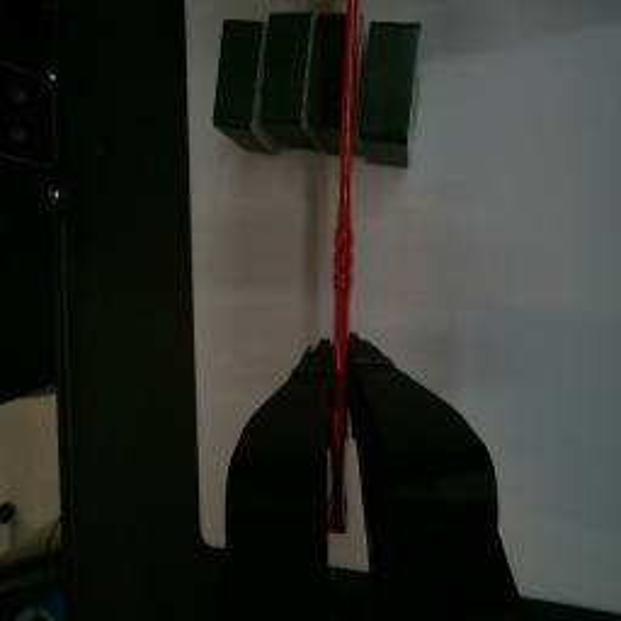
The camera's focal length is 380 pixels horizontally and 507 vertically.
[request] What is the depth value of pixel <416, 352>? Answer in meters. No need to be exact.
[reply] Roughly 0.19 meters.
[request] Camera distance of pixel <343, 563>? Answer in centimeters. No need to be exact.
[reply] Roughly 20 centimeters.
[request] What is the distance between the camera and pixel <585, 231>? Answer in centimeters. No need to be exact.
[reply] Roughly 17 centimeters.
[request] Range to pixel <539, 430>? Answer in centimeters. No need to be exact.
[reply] Roughly 17 centimeters.
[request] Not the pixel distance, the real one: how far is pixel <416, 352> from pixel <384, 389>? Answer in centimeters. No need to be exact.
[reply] Roughly 10 centimeters.
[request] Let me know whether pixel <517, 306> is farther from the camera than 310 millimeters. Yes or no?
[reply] No.
